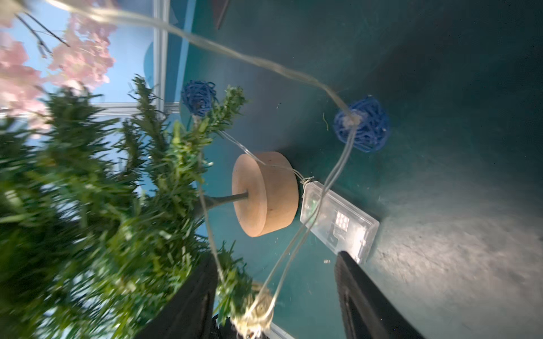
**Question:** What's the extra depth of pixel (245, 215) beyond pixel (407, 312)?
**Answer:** by 105 millimetres

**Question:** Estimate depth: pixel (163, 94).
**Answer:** It's about 775 millimetres away.

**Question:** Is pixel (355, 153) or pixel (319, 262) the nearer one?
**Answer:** Going with pixel (355, 153).

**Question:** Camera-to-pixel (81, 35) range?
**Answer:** The depth is 454 millimetres.

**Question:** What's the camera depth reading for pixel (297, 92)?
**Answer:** Maybe 232 millimetres.

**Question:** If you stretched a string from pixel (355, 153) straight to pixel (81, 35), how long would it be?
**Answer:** Somewhere around 660 millimetres.

